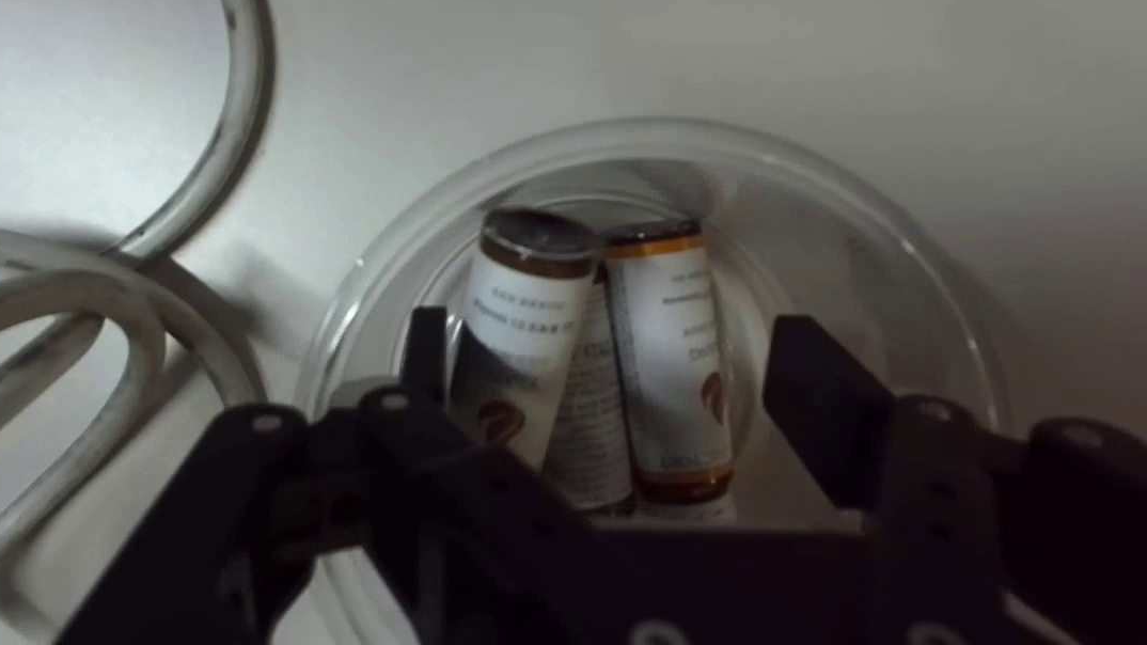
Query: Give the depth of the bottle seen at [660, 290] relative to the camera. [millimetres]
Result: Around 184 mm.
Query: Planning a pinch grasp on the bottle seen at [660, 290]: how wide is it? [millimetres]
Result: About 24 mm, judging by the image.
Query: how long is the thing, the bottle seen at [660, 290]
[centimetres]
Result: Somewhere around 7 cm.
